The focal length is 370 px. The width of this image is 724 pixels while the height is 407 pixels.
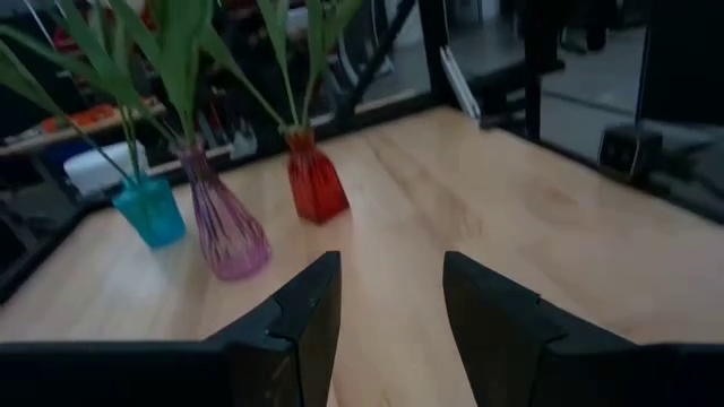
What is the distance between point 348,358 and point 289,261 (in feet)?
0.507

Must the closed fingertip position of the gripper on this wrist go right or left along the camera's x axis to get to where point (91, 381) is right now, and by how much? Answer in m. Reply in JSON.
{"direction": "left", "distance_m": 0.037}

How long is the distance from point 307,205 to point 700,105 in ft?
8.241

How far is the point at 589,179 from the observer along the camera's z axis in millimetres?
403

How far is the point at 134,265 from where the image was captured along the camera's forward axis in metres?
0.471

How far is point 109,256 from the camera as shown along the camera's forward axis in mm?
510

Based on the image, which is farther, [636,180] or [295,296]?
[636,180]

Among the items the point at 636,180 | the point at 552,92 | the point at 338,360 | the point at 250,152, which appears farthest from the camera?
the point at 552,92

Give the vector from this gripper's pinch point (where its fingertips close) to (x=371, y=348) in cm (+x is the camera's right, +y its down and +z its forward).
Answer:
(-0.5, 8.8, 16.6)

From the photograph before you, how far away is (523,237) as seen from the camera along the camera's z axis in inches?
13.58

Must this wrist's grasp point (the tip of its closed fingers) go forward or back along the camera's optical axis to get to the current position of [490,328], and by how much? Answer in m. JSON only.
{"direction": "back", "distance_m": 0.033}

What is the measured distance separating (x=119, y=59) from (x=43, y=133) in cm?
295.2

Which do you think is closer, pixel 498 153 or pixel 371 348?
pixel 371 348

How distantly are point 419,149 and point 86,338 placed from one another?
481 mm

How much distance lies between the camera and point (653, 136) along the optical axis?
13.72 inches

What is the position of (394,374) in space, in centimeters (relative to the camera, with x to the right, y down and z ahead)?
(2.1, 11.6, 25.2)

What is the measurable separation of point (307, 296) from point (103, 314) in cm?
42.8

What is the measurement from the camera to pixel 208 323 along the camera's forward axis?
1.117ft

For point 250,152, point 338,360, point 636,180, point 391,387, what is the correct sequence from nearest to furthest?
point 391,387 → point 338,360 → point 636,180 → point 250,152

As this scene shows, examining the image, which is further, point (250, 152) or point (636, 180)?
point (250, 152)

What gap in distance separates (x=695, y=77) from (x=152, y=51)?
8.568ft

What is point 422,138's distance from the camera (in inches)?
24.56

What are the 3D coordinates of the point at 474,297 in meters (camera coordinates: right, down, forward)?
(0.025, 0.021, 0.085)

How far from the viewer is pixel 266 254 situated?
16.05 inches

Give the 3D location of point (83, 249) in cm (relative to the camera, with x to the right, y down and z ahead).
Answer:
(-42.7, 6.4, 55.0)

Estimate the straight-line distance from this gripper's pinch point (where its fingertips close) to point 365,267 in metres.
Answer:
0.255

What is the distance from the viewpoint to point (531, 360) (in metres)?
0.063
